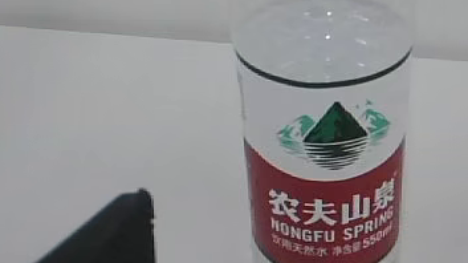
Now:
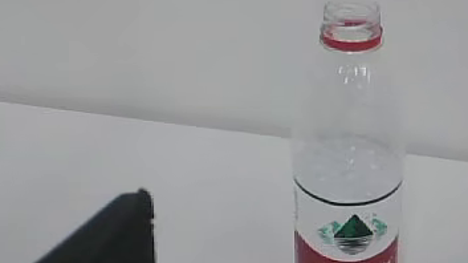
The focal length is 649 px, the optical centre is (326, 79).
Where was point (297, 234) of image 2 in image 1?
[247, 144]
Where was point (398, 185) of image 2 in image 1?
[405, 55]
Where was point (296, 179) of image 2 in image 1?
[238, 53]
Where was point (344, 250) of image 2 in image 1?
[321, 163]
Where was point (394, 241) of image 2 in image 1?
[399, 147]
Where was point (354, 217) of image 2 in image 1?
[336, 106]
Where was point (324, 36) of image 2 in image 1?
out of view
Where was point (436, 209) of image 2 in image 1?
[443, 120]
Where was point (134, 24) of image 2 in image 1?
out of view
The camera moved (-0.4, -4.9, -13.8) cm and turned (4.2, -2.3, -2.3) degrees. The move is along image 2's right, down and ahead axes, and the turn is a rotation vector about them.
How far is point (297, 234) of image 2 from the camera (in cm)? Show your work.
In image 1: (247, 144)
Lens distortion: small
Corrected for the turn = (247, 144) rotated by (-4.2, 2.3, 2.3) degrees = (269, 189)
Parallax in y = 189 - 234 = -45 px
Pixels from centre = 189 - 79 = 110 px
Depth = (focal length * move down - pixels from centre * move ahead) / parallax = (649 * (-4.9) - 110 * (-13.8)) / (-45) = (-3180.1 - (-1518)) / (-45) = -1662.1 / (-45) = 36.9 cm
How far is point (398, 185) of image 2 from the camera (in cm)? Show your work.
In image 1: (405, 55)
Lens distortion: small
Corrected for the turn = (405, 55) rotated by (-4.2, 2.3, 2.3) degrees = (432, 106)
Parallax in y = 106 - 185 = -79 px
Pixels from centre = 106 - 79 = 27 px
Depth = (focal length * move down - pixels from centre * move ahead) / parallax = (649 * (-4.9) - 27 * (-13.8)) / (-79) = (-3180.1 - (-372.6)) / (-79) = -2807.5 / (-79) = 35.5 cm
